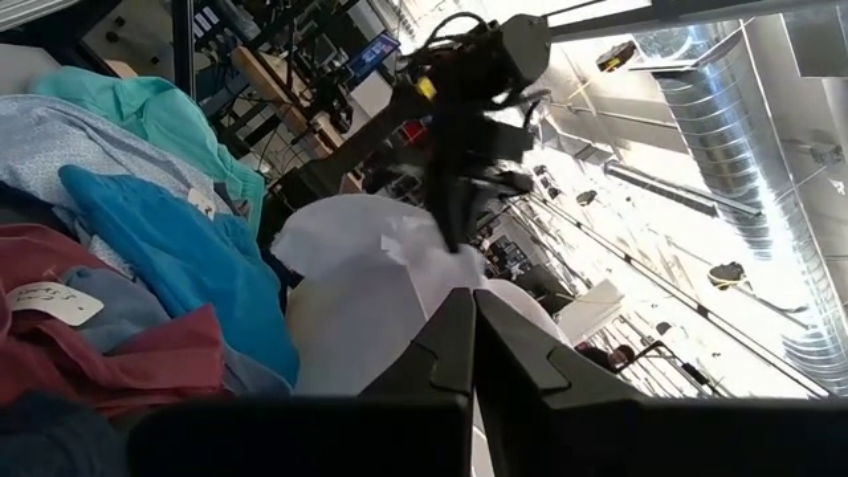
Question: What up/down adjustment of the end effector, in its own frame, centers it on the black garment seen at (60, 441)? In millimetres, please.
Answer: Jog 87 mm down.

Question: What up/down adjustment of the end effector, in its own frame, centers it on the dark red garment seen at (163, 369)? In millimetres, please.
Answer: Jog 100 mm down.

Question: How far does the bright blue garment seen at (192, 253) sit from the gripper fingertips? In millimetres, please.
Answer: 345 mm, roughly.

Question: In which direction and by how much should the end effector translate sideways to align with the black garment seen at (60, 441)? In millimetres, please.
Answer: 163 mm left, more or less.

Question: how far is the dark red garment seen at (163, 369) off the gripper centerline, left or right? In millimetres, please.
Answer: Best guess: 160 mm left.

Question: Still short of the dark red garment seen at (163, 369) after the jaws advance 300 mm straight ahead?
Answer: No

